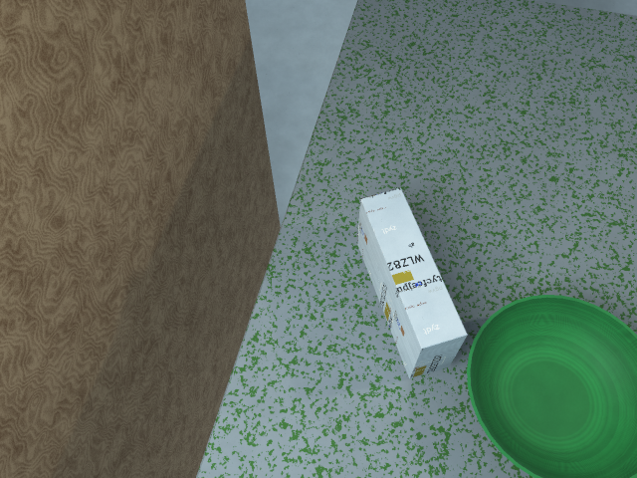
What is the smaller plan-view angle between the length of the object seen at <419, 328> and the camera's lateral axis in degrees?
73
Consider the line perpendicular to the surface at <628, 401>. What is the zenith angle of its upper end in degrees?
41
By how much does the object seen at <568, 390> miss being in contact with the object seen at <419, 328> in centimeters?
1.0
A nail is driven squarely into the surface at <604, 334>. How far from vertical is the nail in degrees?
56
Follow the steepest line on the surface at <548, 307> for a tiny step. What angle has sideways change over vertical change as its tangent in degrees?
26
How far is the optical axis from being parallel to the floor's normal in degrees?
30
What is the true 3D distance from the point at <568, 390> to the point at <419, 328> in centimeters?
17.7
